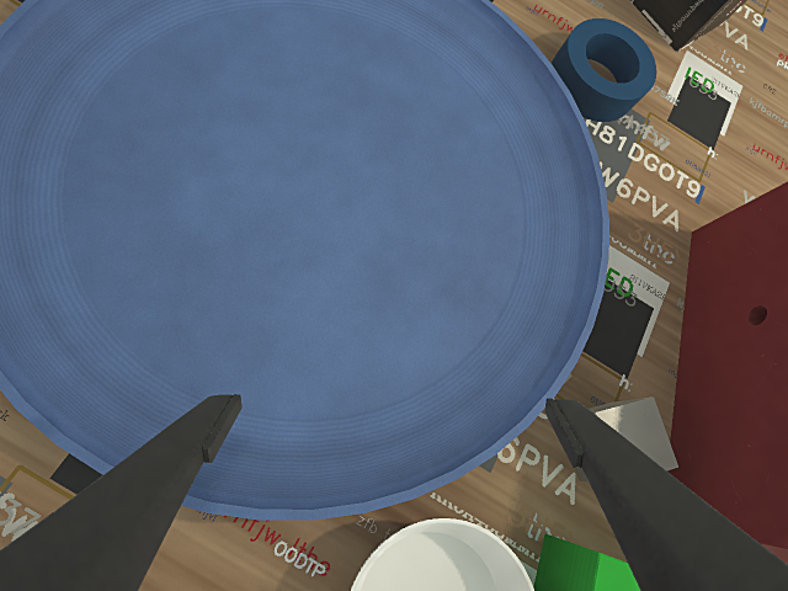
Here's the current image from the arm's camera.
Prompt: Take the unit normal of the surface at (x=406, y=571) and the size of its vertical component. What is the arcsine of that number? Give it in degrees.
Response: About 90 deg

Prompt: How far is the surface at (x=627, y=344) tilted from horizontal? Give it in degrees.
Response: About 0 deg

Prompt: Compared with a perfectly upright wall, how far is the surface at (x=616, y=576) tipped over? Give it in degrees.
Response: About 90 deg

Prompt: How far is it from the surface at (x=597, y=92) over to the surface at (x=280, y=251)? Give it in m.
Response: About 0.18 meters

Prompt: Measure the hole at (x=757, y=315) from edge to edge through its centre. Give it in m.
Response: About 0.01 meters

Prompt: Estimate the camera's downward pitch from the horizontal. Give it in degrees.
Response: About 70 deg

